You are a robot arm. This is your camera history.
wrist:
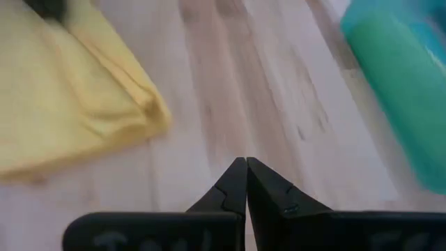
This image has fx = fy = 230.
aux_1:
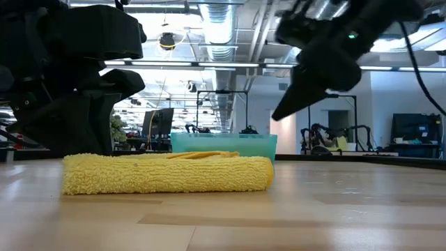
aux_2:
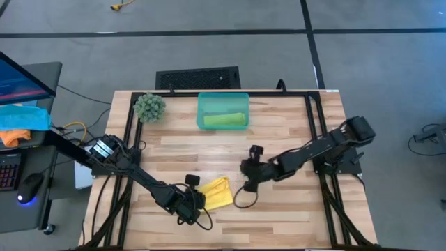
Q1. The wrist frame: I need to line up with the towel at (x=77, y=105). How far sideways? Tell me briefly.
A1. 12.9 cm to the left or so.

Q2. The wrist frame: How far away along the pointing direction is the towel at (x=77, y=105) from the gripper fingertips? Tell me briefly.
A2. Approx. 8.1 cm.

